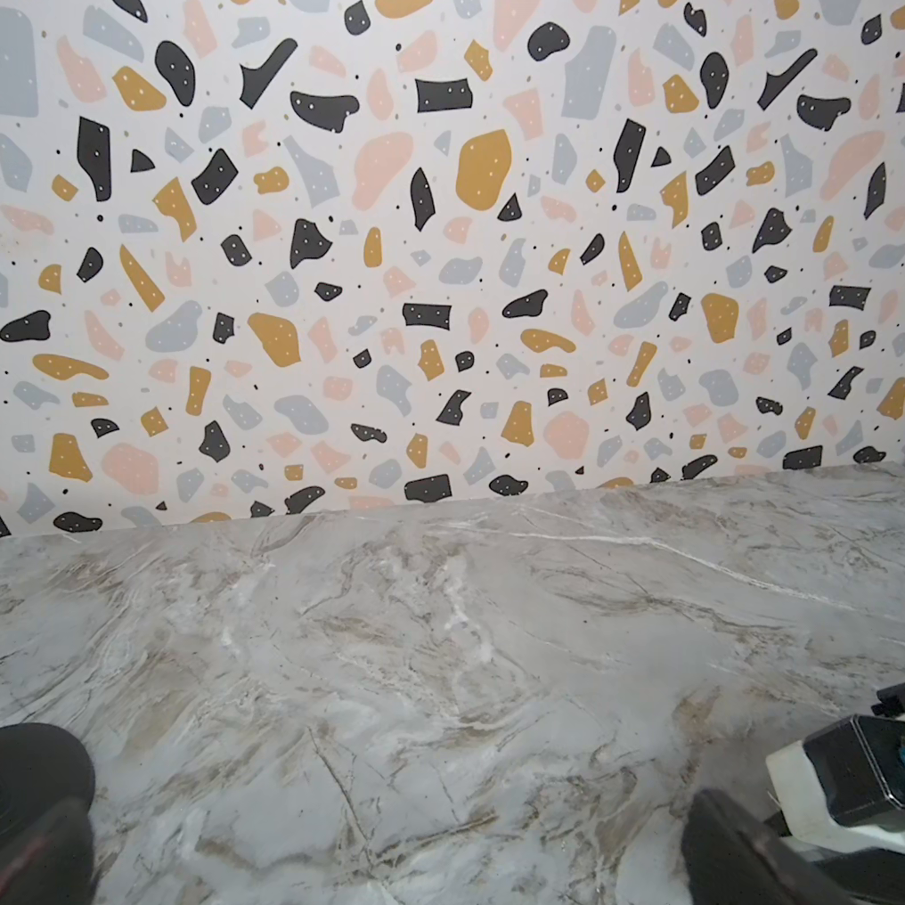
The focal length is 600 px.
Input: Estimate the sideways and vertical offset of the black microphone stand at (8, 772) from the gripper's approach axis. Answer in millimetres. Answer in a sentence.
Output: You'd move 236 millimeters left and 229 millimeters down.
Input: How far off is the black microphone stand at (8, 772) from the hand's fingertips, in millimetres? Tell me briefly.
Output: roughly 389 millimeters
